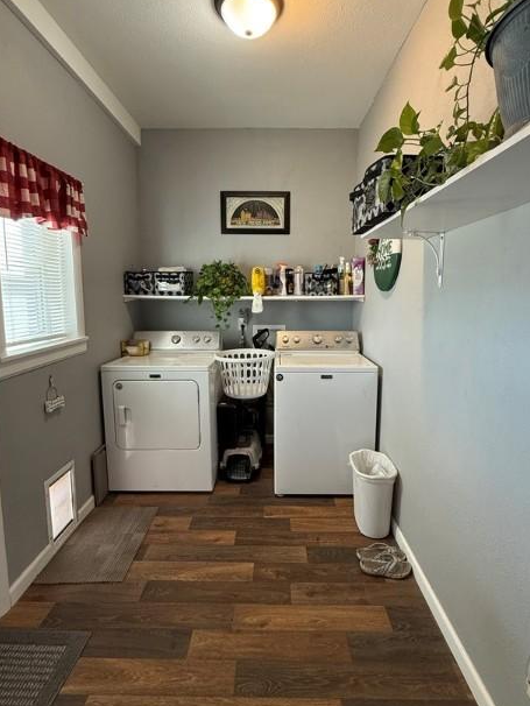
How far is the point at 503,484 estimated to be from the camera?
43.1 inches

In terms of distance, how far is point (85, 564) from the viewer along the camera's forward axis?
191 cm

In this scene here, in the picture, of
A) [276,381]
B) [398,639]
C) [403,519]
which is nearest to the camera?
[398,639]

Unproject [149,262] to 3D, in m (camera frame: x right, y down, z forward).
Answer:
(-0.99, -0.79, 3.16)

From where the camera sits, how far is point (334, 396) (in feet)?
7.73

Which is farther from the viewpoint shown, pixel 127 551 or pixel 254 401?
pixel 254 401

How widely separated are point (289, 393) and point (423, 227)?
4.20ft

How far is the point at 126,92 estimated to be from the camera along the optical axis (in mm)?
2449

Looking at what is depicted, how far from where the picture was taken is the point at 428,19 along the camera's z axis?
5.24 feet

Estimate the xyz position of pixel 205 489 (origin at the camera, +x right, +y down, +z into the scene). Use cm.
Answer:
(-40, 92, 255)

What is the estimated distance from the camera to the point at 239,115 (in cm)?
275

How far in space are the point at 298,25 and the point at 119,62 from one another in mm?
1082

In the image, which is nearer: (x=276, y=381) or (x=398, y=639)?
(x=398, y=639)

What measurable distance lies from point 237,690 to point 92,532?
1232 mm

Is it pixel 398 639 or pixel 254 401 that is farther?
pixel 254 401

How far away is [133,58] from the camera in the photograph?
81.6 inches

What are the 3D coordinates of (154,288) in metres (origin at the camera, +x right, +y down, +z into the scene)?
(-0.86, -0.51, 2.87)

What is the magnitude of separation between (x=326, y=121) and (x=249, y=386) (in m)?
2.16

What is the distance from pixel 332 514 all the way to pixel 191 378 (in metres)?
1.23

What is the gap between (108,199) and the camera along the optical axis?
2547 millimetres

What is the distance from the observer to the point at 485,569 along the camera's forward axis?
120cm

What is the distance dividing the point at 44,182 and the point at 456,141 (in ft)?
5.90

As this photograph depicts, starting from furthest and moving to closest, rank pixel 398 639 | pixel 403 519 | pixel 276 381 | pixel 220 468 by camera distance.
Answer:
pixel 220 468
pixel 276 381
pixel 403 519
pixel 398 639
